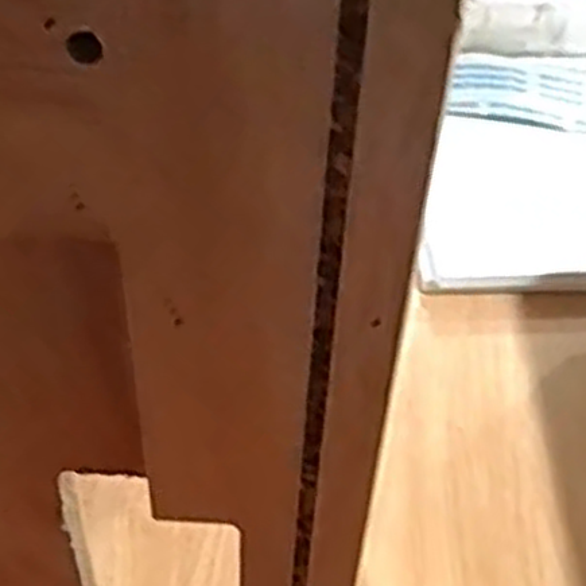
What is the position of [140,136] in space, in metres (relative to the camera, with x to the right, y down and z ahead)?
(-0.023, -0.023, 0.152)

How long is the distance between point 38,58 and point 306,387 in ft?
0.27

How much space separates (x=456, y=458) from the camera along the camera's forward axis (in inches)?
30.62

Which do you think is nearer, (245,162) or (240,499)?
(245,162)

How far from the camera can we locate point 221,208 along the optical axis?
0.529 ft

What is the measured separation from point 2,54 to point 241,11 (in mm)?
34

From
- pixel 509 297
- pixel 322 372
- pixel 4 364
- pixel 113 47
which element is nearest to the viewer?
pixel 113 47

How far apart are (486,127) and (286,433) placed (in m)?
0.89

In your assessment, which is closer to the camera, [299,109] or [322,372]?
[299,109]

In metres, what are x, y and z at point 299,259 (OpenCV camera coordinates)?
(0.001, -0.005, 0.166)

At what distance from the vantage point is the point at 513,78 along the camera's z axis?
3.600ft

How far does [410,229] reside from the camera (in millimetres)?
162

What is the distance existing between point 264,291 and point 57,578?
5.47 inches

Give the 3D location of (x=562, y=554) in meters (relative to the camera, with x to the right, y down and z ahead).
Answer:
(0.201, 0.194, 0.729)

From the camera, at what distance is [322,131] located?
0.15 m

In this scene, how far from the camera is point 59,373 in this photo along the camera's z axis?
8.33 inches

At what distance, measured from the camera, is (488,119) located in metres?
1.06

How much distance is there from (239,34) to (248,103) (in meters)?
0.01

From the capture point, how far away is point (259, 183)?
0.16 m

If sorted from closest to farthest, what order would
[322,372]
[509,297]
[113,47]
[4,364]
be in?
[113,47] < [322,372] < [4,364] < [509,297]

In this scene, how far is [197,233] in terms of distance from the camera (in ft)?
0.54

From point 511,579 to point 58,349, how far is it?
1.902 feet

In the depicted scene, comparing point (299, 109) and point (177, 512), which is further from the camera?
point (177, 512)
